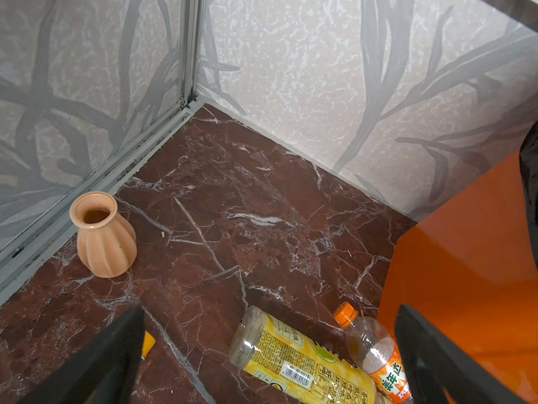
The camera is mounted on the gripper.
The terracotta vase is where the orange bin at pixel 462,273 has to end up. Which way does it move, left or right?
Left.
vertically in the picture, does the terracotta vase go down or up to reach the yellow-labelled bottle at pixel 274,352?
Down.
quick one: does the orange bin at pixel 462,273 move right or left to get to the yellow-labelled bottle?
Left.
